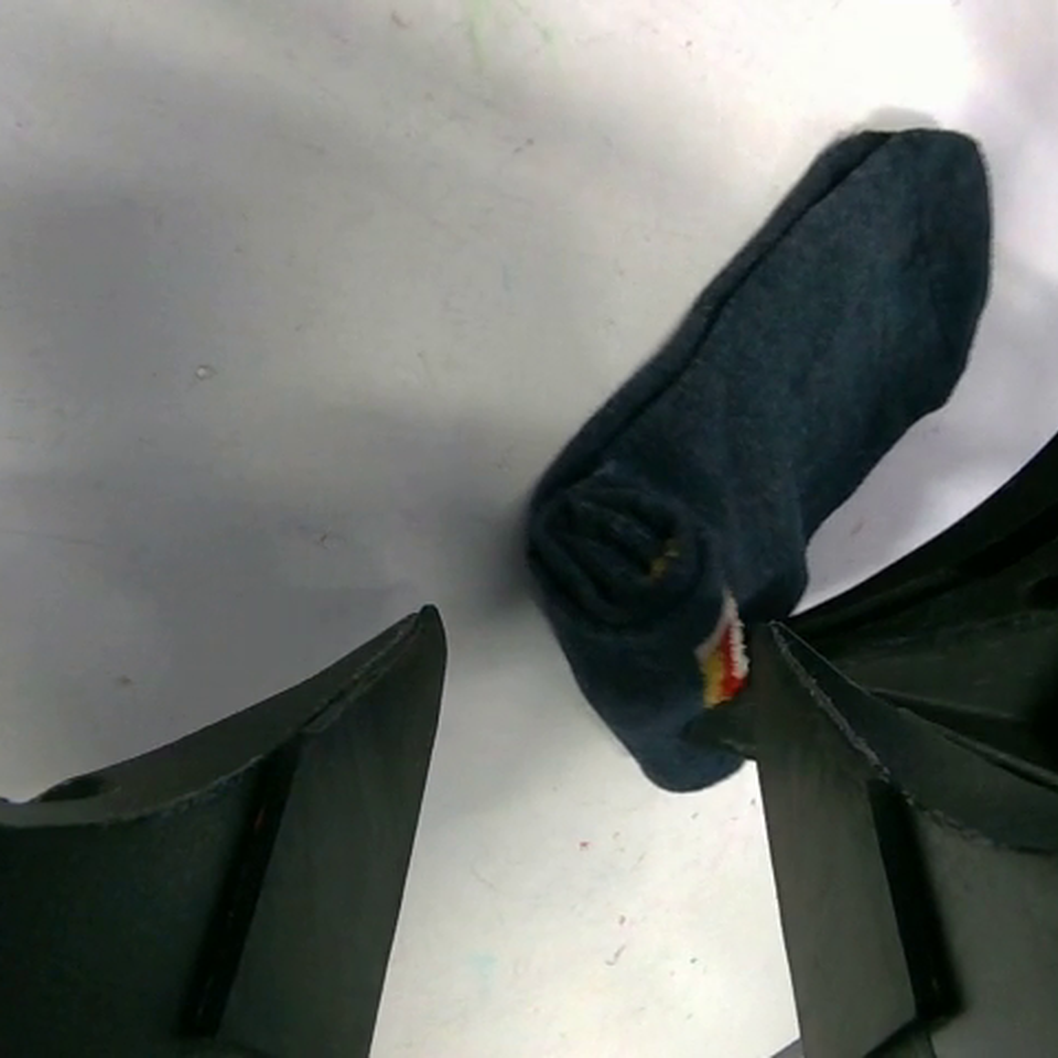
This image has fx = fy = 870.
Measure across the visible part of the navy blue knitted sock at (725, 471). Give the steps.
Real size ≈ 14.8 cm
Opposite edges: (593, 703), (919, 131)
Size in pixels = sqrt((919 - 593)^2 + (703 - 131)^2) = 658 px
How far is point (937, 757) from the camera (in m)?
0.087
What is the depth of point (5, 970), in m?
0.052
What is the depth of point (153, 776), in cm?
7.8
